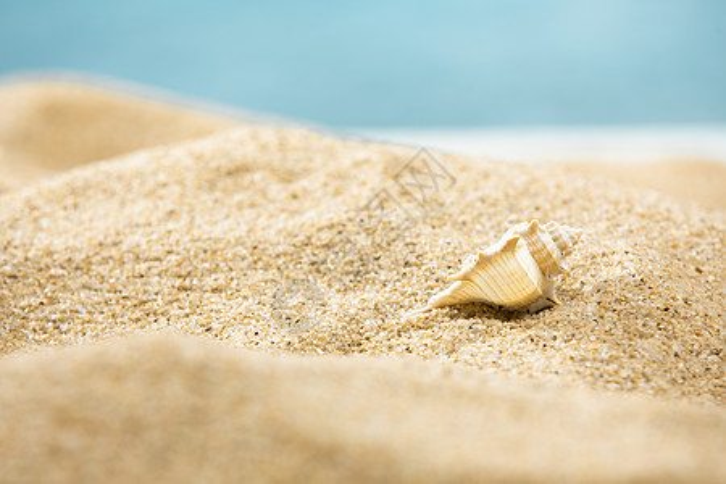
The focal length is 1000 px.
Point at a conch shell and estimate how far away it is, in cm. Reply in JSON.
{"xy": [513, 270], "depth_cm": 26.0}
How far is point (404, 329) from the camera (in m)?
0.273
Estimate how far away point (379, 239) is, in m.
0.314
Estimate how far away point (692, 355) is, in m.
0.254
